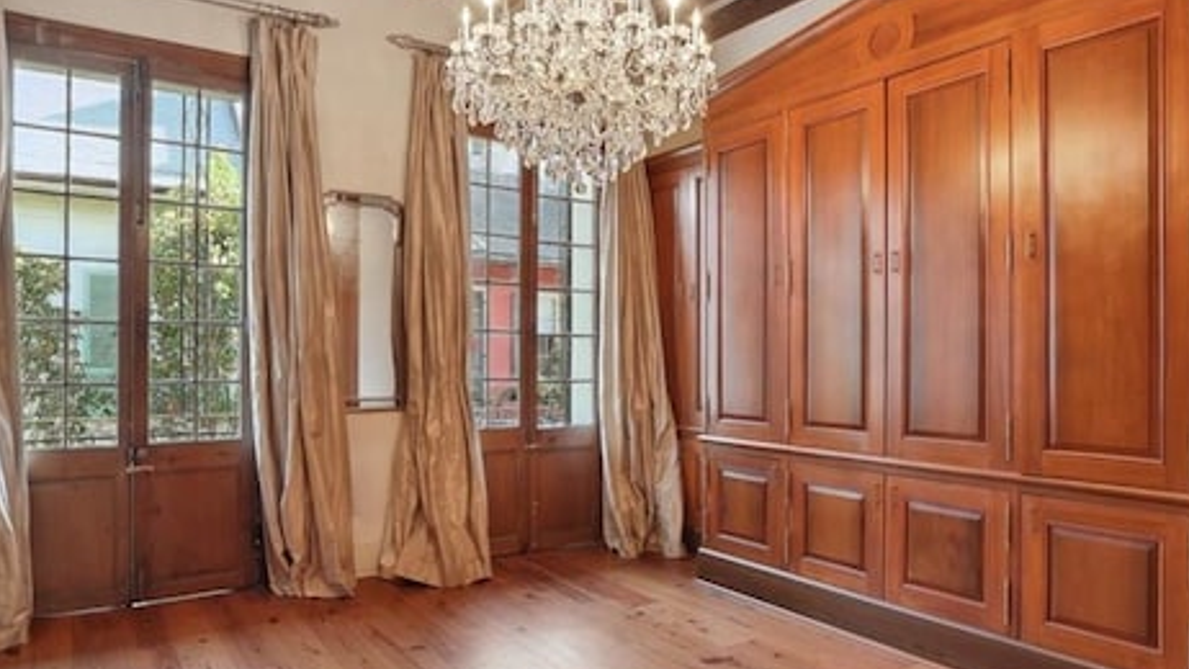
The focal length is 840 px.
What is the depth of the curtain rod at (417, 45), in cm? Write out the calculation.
Edges: (386, 38), (449, 51)
True size ~ 37.6 cm
Size in the image = sqrt((449 - 386)**2 + (51 - 38)**2) = 64 px
Distance from the camera = focal length * true size / size in the image = 840 * 37.6 / 64 = 493.5 cm
